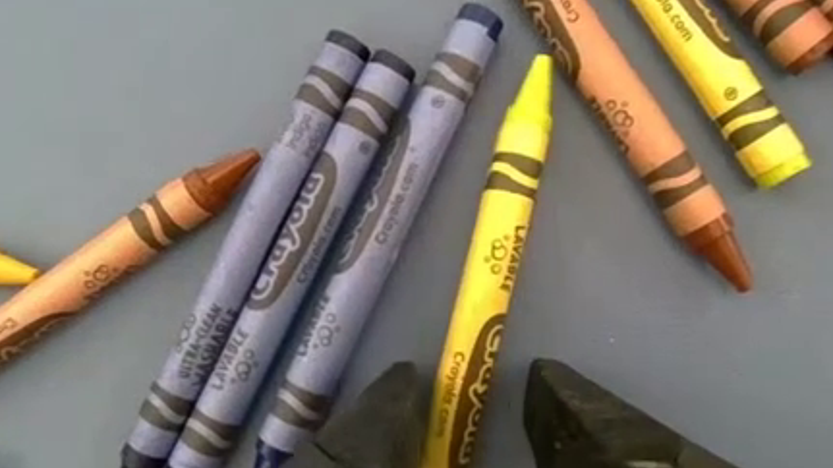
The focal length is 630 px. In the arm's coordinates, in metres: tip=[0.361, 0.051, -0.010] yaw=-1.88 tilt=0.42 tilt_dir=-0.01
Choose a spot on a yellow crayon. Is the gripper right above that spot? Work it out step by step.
Yellow crayon: at (480, 314)
Spot straight below the gripper: (476, 403)
Offset right in the picture ≈ 0.001 m
Offset up in the picture ≈ 0.015 m
Picture right, in the arm's axes = (cos(yaw), sin(yaw)) = (cos(-1.88), sin(-1.88)) = (-0.304, -0.953)
Picture up, in the arm's axes = (-sin(yaw), cos(yaw)) = (0.953, -0.304)
Move = offset right × picture right + offset up × picture up = 0.001 × (-0.304, -0.953) + 0.015 × (0.953, -0.304) = (0.014, -0.006) m
Target = tip + move = (0.361, 0.051) + (0.014, -0.006) = (0.375, 0.045) m
Length of the move = √(0.014² + (-0.006)²) = 0.015 m
Lined up (within 0.02 m)? 0.015 < 0.02, so yes
